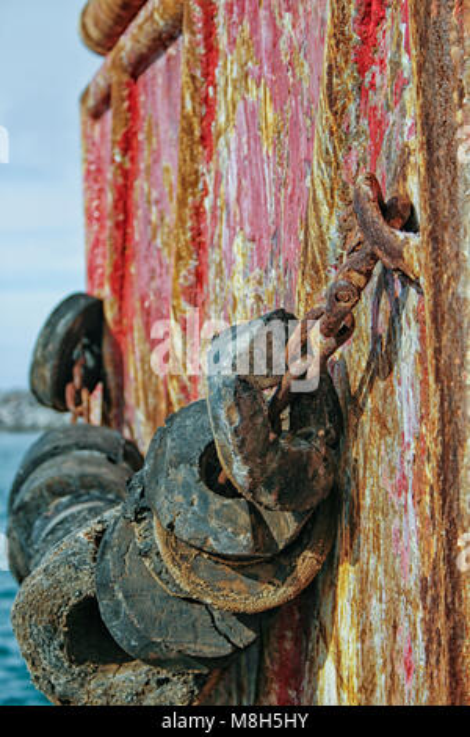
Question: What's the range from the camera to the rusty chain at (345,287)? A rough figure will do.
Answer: 7ft

